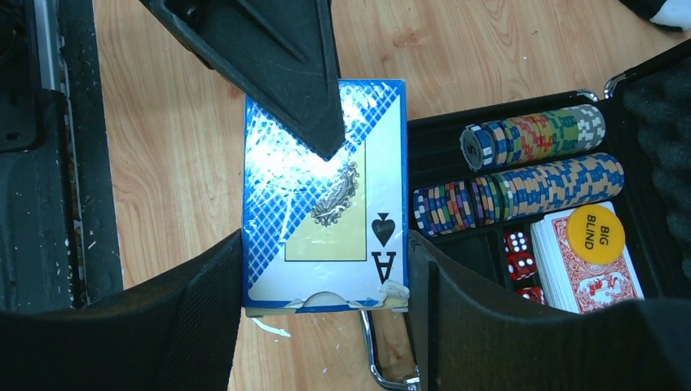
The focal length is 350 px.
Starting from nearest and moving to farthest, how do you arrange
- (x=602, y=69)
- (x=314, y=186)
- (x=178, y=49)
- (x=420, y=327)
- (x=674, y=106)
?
1. (x=420, y=327)
2. (x=314, y=186)
3. (x=674, y=106)
4. (x=178, y=49)
5. (x=602, y=69)

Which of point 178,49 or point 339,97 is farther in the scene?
point 178,49

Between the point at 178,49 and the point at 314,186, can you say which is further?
the point at 178,49

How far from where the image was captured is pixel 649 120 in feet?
0.914

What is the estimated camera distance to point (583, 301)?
10.78 inches

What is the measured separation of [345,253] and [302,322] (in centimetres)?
18.0

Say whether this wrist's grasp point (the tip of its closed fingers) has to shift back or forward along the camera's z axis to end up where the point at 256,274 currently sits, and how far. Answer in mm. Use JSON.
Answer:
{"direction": "back", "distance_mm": 21}

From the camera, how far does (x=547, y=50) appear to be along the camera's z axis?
0.346m

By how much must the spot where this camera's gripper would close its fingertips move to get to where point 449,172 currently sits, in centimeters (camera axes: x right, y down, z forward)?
(9.9, -3.8, 15.7)

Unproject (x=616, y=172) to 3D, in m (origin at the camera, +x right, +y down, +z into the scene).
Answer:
(0.218, -0.017, 0.277)

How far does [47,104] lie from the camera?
301mm

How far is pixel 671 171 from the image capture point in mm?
272

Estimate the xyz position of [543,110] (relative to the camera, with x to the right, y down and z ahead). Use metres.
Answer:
(0.176, -0.073, 0.305)

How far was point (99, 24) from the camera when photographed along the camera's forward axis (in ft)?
1.044

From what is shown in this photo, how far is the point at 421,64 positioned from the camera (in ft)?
1.095

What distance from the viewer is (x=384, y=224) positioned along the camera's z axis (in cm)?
13.3

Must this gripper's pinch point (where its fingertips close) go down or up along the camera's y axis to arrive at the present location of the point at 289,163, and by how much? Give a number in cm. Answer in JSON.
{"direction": "up", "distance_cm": 3.1}

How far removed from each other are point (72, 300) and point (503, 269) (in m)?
0.348

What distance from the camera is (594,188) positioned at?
0.275 metres

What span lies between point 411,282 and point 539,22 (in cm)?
34.8

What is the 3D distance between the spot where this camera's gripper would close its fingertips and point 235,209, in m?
0.172

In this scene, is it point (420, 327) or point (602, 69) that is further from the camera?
point (602, 69)

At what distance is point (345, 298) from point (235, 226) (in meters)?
0.192

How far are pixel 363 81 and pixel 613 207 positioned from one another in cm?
27.1

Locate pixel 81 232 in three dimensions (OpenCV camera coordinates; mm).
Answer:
(-223, 33, 296)

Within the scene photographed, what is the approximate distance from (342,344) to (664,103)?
1.035 ft

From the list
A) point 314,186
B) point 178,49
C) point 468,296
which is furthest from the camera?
point 178,49
